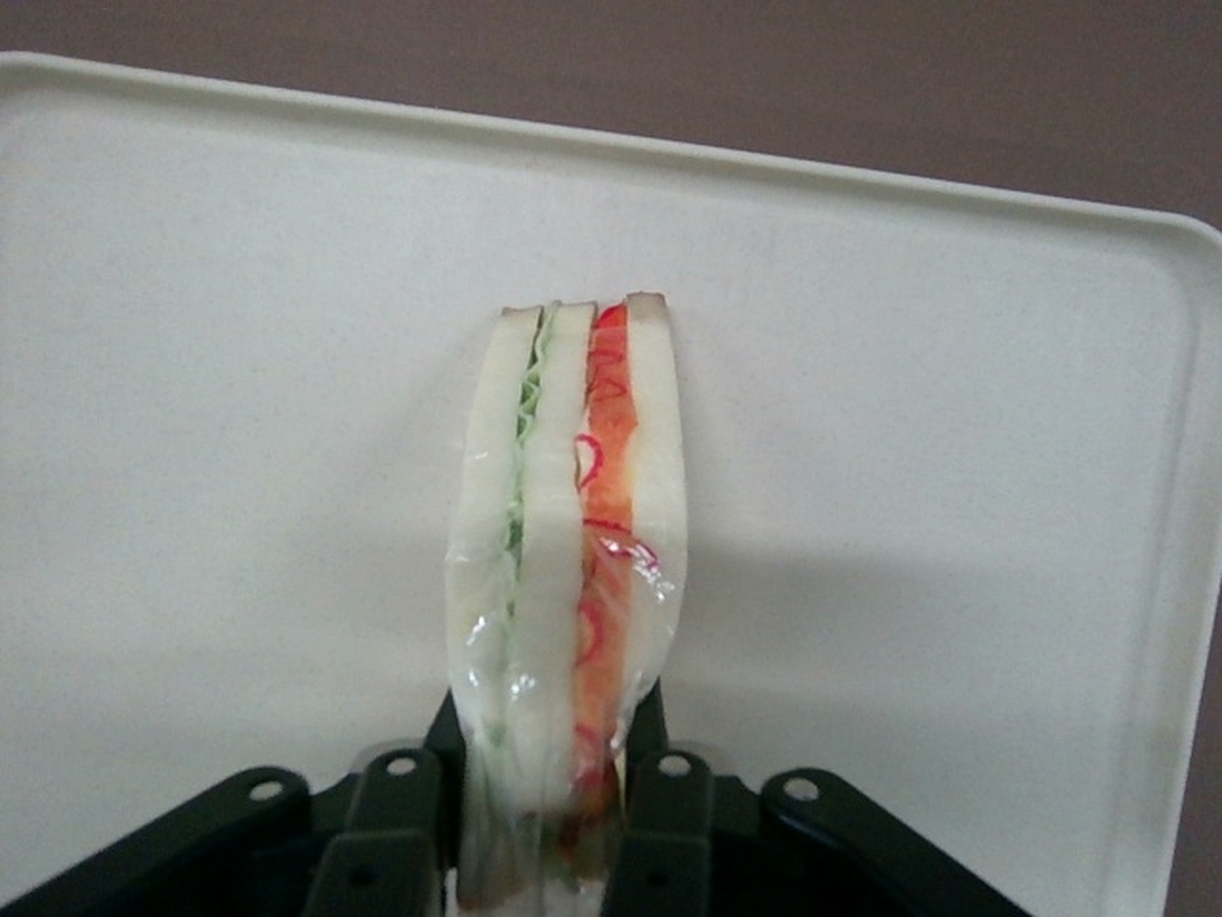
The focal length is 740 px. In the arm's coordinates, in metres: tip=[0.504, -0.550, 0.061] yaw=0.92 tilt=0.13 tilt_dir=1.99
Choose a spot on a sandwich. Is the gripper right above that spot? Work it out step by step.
Sandwich: pixel (569, 554)
Where the gripper would land: (561, 705)
Offset right in the picture ~ 0.003 m
Offset up in the picture ~ 0.037 m
Picture right, in the arm's axes = (cos(yaw), sin(yaw)) = (cos(0.92), sin(0.92)) = (0.606, 0.796)
Picture up, in the arm's axes = (-sin(yaw), cos(yaw)) = (-0.796, 0.606)
Move = offset right * picture right + offset up * picture up = 0.003 * (0.606, 0.796) + 0.037 * (-0.796, 0.606) = (-0.028, 0.025) m
Goal = tip + move = (0.504, -0.550) + (-0.028, 0.025) = (0.476, -0.525) m
Distance to move = sqrt((-0.028)**2 + 0.025**2) = 0.038 m
Lined up (within 0.02 m)? 0.038 >= 0.02, so no
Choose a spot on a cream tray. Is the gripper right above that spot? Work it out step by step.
Cream tray: pixel (230, 419)
Where the gripper would land: (561, 705)
Offset right in the picture ~ -0.092 m
Offset up in the picture ~ 0.065 m
Picture right, in the arm's axes = (cos(yaw), sin(yaw)) = (cos(0.92), sin(0.92)) = (0.606, 0.796)
Picture up, in the arm's axes = (-sin(yaw), cos(yaw)) = (-0.796, 0.606)
Move = offset right * picture right + offset up * picture up = -0.092 * (0.606, 0.796) + 0.065 * (-0.796, 0.606) = (-0.107, -0.034) m
Goal = tip + move = (0.504, -0.550) + (-0.107, -0.034) = (0.397, -0.584) m
Distance to move = sqrt((-0.107)**2 + (-0.034)**2) = 0.112 m
Lined up (within 0.02 m)? 0.112 >= 0.02, so no
